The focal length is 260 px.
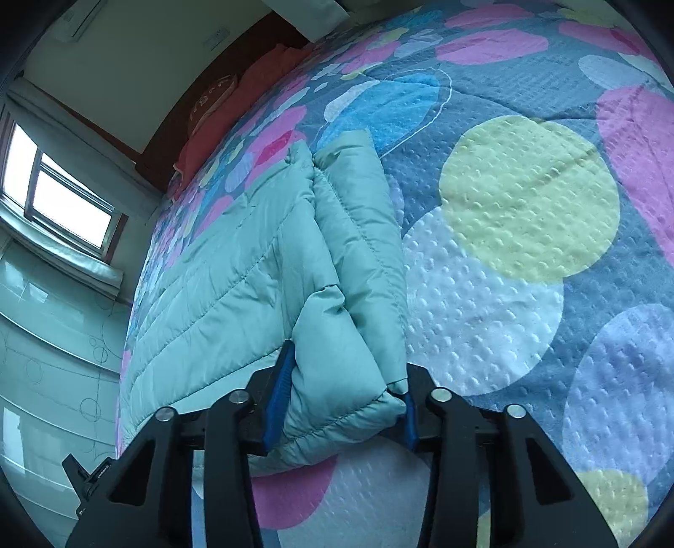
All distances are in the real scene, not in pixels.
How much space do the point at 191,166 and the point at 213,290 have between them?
121.0 centimetres

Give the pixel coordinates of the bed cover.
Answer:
[526,197]

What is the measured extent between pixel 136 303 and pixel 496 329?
1.065 meters

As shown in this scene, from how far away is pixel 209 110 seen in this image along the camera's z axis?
0.913 metres

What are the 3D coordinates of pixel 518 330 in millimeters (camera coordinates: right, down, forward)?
(70, 19, 83)

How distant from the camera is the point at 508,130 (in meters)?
0.110

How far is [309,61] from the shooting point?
0.670m

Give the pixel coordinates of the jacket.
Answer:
(236, 269)

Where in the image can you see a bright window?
[63, 197]

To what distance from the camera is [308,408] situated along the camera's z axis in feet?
0.304

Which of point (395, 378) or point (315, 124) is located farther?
point (315, 124)

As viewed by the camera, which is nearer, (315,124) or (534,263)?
(534,263)

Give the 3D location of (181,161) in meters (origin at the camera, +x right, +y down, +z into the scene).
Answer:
(-0.949, -0.719, 1.194)

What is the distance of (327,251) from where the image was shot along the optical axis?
122 mm

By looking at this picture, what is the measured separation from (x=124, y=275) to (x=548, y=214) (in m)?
2.689

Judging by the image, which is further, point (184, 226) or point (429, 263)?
point (184, 226)

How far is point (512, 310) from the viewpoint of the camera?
3.45 inches

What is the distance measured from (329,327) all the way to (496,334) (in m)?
0.068

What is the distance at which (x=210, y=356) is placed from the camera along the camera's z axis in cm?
15.9

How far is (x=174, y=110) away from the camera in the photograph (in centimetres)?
107.4
